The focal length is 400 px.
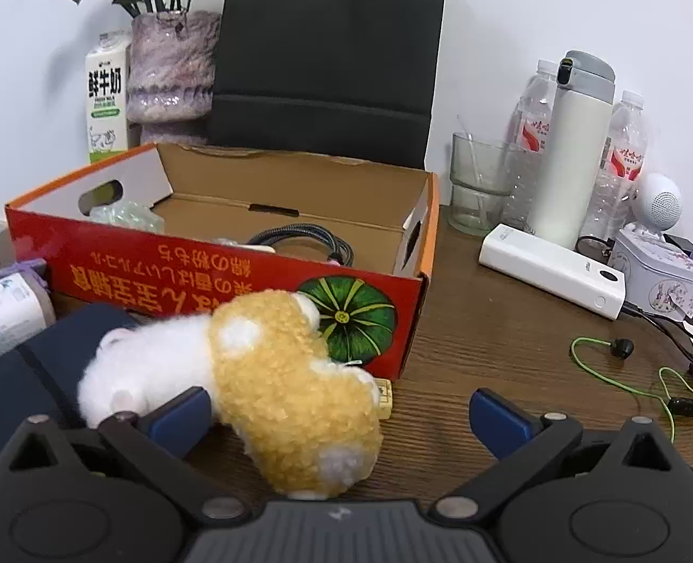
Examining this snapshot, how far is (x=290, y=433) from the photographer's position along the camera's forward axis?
0.451 ft

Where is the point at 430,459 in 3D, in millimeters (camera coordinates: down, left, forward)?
(87, -42, 180)

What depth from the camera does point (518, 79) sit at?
17.54 inches

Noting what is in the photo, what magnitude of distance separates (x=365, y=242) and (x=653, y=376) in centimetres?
29.3

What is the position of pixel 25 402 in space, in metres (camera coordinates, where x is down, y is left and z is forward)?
(0.057, 0.154, 0.138)

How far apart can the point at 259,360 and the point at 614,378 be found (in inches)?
9.97

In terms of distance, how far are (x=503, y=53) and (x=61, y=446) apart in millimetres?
566

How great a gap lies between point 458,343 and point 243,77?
0.369 m

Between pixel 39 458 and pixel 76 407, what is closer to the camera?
pixel 39 458

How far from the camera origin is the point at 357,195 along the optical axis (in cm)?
40.7

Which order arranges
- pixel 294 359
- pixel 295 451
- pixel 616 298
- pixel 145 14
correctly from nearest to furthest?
pixel 295 451, pixel 294 359, pixel 616 298, pixel 145 14

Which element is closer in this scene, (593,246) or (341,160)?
(341,160)

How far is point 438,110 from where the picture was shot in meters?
0.488

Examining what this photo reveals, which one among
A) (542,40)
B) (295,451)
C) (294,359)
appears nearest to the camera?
(295,451)

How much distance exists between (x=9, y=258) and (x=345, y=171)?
0.369 metres

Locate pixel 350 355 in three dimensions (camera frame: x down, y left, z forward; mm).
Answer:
(41, -2, 218)

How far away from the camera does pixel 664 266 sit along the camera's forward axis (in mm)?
303

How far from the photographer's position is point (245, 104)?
16.55 inches

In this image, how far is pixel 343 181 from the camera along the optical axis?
0.402 metres

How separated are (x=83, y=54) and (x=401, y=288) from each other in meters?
0.729

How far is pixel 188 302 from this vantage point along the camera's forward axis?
225 millimetres

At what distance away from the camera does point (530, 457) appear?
6.9 cm

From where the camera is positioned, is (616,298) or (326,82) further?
(326,82)
